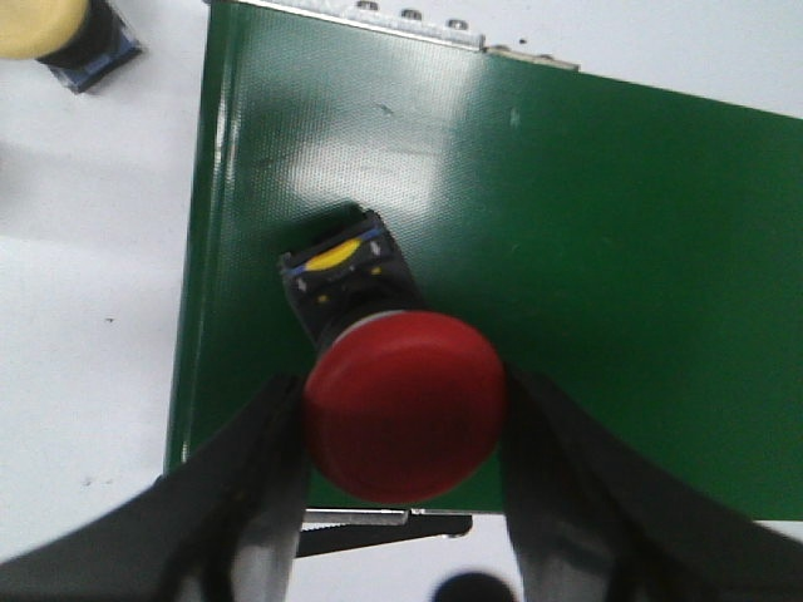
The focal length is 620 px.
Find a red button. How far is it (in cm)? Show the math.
Position in the image: (405, 404)
Opposite edges: (305, 406), (505, 406)
Size in pixels = 505 − 305 = 200 px
Actual size ≈ 3.8 cm
Depth = focal length × actual size ÷ size in pixels = 620 × 3.8 ÷ 200 = 11.8 cm
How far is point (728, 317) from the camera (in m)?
0.222
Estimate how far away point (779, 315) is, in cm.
22.6
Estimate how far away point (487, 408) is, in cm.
11.9
